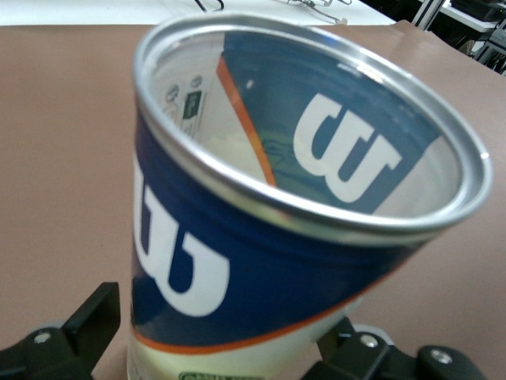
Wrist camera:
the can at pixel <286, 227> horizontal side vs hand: Right.
